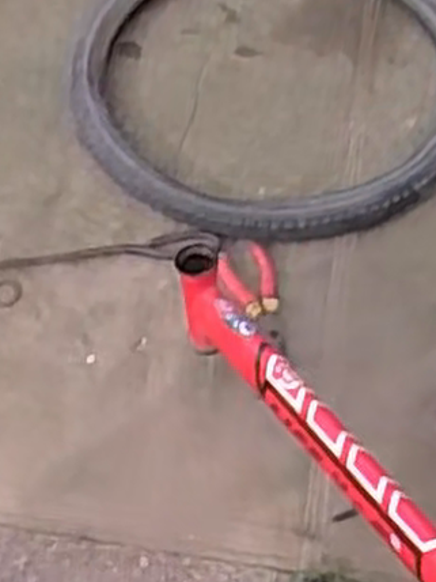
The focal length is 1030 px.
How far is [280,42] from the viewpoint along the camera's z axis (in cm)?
125.1

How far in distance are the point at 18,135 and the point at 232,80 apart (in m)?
0.259

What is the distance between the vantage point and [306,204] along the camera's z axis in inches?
42.47

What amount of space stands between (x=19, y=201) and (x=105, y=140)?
11.9cm

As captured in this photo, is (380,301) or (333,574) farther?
(380,301)

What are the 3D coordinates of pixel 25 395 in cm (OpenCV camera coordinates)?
(-19.6, 10.6, 103.7)

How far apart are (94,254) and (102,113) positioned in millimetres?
165

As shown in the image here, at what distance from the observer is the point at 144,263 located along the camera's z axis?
1095mm

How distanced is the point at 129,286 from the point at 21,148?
24.0 centimetres

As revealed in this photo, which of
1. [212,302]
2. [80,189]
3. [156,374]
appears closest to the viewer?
[212,302]

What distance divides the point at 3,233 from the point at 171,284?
0.683 feet

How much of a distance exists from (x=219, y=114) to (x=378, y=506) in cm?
55.6

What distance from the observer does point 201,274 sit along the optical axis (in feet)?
3.040

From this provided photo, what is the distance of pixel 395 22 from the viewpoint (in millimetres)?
1223

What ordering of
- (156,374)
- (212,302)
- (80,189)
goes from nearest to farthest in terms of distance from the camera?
(212,302) → (156,374) → (80,189)

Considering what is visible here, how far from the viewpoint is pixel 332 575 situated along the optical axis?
0.938 m

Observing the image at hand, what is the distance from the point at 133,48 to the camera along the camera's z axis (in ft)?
4.102

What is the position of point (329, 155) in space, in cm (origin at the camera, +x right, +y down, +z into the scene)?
(11.8, -14.3, 113.9)

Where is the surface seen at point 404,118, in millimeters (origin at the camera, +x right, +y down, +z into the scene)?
(198, -183, 1151)

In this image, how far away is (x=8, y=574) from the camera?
954mm

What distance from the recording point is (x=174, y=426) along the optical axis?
39.77 inches

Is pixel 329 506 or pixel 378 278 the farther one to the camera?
pixel 378 278

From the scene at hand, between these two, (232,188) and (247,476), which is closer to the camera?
(247,476)
